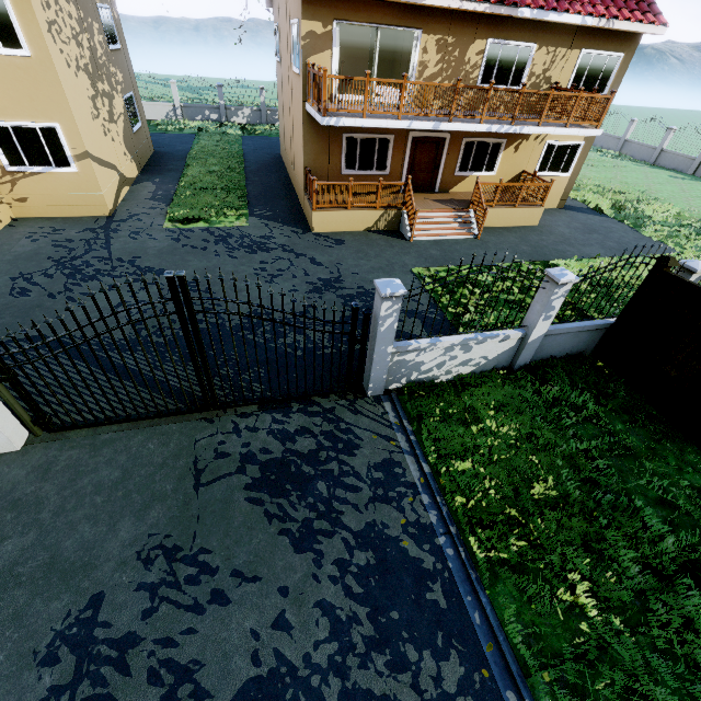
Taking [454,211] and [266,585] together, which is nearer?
[266,585]

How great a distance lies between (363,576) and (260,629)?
4.57 feet

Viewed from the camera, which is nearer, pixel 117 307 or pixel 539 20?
pixel 117 307

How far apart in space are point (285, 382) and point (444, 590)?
14.8ft

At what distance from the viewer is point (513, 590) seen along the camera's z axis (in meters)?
4.79

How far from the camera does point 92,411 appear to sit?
6.04m

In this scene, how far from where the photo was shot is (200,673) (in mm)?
3904

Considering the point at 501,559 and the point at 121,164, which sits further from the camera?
the point at 121,164

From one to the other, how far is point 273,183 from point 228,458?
15187 mm

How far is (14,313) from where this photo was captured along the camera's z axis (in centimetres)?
838

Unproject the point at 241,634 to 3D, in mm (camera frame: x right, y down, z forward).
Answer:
(-1300, 3389, 4180)

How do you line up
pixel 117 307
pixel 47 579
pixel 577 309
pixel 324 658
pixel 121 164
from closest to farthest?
pixel 324 658 → pixel 47 579 → pixel 117 307 → pixel 577 309 → pixel 121 164

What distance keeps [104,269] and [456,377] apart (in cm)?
1017

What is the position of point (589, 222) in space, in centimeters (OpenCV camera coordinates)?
(1106, -590, 1620)

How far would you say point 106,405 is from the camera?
6.57 metres

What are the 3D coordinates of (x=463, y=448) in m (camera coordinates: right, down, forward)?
(2.04, 1.76, 6.31)

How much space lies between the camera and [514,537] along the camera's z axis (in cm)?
515

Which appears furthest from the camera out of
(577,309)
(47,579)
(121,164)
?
(121,164)

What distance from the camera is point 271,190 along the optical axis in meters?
16.4

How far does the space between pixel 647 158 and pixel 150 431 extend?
38.1 m

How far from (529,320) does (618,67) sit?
46.8ft

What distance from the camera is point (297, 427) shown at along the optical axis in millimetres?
6465

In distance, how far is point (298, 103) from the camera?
13.0m
